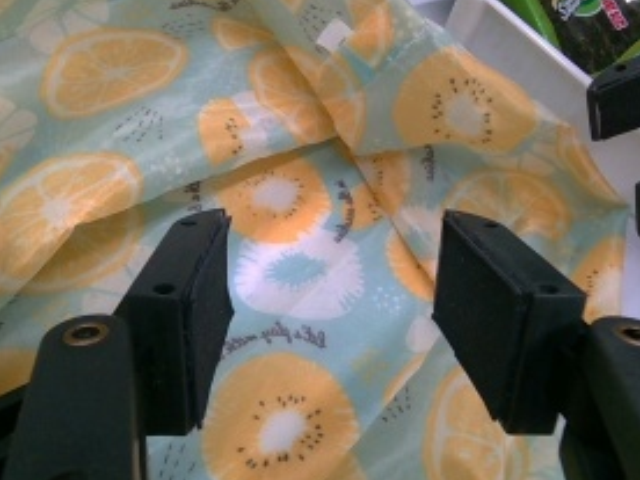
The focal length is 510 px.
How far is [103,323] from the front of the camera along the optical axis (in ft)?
0.244

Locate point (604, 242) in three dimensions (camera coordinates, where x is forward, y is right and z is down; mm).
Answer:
(174, 96, 1)

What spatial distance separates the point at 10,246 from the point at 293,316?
0.088 meters

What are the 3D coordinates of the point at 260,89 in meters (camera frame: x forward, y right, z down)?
(0.187, -0.022, -0.056)

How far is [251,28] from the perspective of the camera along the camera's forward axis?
7.99 inches

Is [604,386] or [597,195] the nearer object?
[604,386]

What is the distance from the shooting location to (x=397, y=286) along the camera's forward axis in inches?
7.46

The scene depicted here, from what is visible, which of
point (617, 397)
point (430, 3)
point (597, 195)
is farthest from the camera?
point (430, 3)

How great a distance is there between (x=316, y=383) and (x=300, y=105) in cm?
10.4

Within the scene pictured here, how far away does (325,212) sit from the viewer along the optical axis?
204mm

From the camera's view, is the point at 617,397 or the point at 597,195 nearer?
the point at 617,397

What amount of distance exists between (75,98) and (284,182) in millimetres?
83

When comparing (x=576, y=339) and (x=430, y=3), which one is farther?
(x=430, y=3)

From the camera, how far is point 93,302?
0.532 ft

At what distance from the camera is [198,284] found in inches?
3.27

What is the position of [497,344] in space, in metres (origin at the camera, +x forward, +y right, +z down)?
(0.084, 0.029, 0.017)

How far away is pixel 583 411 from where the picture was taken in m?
0.073

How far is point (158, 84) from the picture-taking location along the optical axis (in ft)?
0.545

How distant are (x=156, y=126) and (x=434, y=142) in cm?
9.7

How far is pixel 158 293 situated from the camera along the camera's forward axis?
0.080 m

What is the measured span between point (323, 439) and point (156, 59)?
0.141 m

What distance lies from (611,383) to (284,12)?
156 millimetres

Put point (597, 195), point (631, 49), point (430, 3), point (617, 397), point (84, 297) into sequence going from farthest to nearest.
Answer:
point (430, 3), point (631, 49), point (597, 195), point (84, 297), point (617, 397)
